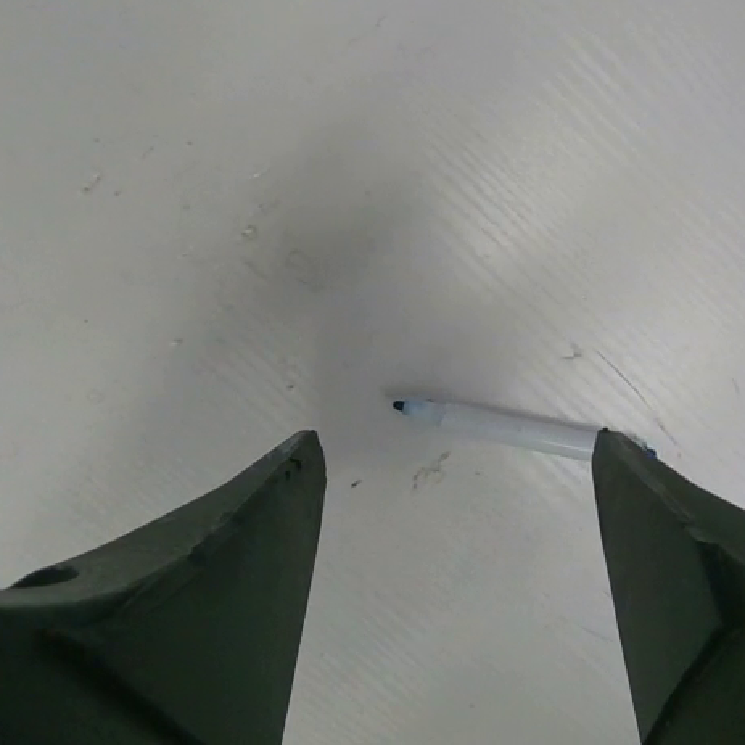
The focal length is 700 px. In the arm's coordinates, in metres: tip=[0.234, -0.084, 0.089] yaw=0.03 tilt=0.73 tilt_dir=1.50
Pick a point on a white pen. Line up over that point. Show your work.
White pen: at (515, 430)
Going straight down, the gripper lands at: (445, 382)
Gap right in the image ≈ 0.023 m
Gap up in the image ≈ -0.016 m
Image right, in the arm's axes = (cos(yaw), sin(yaw)) = (cos(0.03), sin(0.03)) = (1.000, 0.030)
Image up, in the arm's axes = (-sin(yaw), cos(yaw)) = (-0.030, 1.000)
Move = gap right × image right + gap up × image up = 0.023 × (1.000, 0.030) + (-0.016) × (-0.030, 1.000) = (0.023, -0.015) m
Goal = tip + move = (0.234, -0.084) + (0.023, -0.015) = (0.257, -0.099) m
Length of the move = √(0.023² + (-0.015)²) = 0.027 m
Lined up before moving (within 0.02 m)? 0.027 ≥ 0.02, so no
